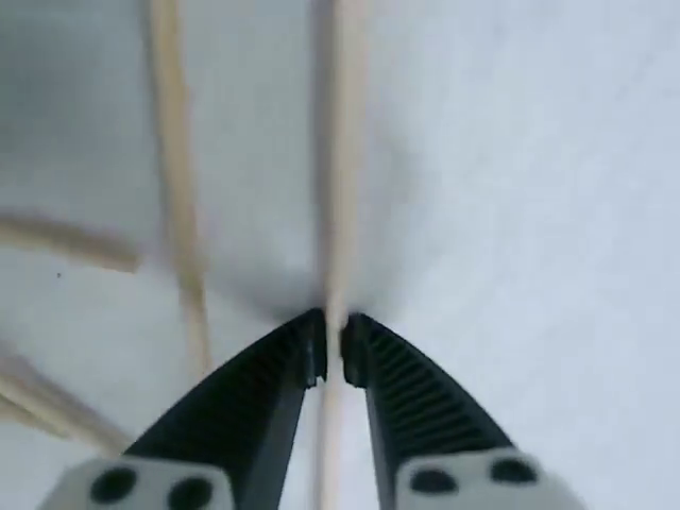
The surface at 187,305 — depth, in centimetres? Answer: The camera is 13.1 cm from the surface at 187,305.
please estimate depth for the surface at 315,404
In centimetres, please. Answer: Close to 14.7 cm.
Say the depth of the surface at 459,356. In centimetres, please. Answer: I'd estimate 13.4 cm.
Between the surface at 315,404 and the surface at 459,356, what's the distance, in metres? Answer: That's roughly 0.047 m.
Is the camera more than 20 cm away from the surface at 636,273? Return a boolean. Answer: False
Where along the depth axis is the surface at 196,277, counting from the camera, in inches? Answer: Close to 5.0 in.
